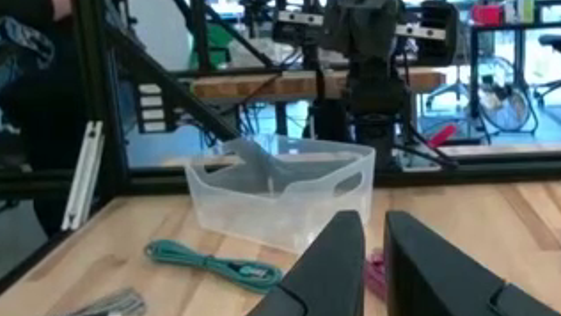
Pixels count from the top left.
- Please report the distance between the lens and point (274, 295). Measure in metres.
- The distance from the camera to point (274, 295) is 0.073 metres.
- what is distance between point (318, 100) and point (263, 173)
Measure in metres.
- Point (318, 100) and point (263, 173) sit about 0.987 metres from each other.
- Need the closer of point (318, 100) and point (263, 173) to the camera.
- Between point (263, 173) and point (318, 100), the nearer to the camera turns out to be point (263, 173).
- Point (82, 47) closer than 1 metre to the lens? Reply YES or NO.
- YES
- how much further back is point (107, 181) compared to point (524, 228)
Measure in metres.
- Depth-wise, point (107, 181) exceeds point (524, 228) by 0.208 metres.
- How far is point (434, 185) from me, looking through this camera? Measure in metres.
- From the lens, point (434, 185) is about 0.751 metres away.
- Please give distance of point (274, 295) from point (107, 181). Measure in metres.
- The vector from point (274, 295) to point (107, 181) has a length of 0.772 metres.
